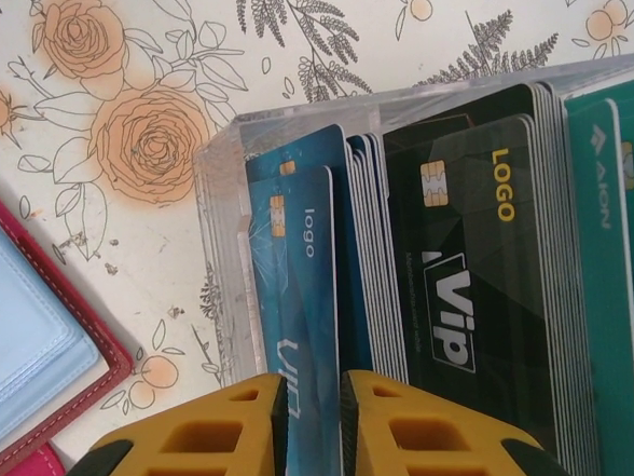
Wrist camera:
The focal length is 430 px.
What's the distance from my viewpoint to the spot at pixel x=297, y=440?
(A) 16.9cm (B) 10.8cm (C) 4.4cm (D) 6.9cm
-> (B)
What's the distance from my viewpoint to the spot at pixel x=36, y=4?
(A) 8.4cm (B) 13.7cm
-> (B)
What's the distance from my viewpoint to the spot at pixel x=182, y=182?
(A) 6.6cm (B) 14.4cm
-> (B)
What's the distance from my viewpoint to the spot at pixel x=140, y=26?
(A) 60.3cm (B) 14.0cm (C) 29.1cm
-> (B)
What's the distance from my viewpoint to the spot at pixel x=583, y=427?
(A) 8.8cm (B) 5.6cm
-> (A)
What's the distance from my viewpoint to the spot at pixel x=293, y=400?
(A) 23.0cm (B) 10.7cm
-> (B)
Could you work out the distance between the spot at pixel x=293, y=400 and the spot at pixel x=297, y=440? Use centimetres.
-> 1.1cm
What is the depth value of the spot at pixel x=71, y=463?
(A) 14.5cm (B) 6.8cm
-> (A)
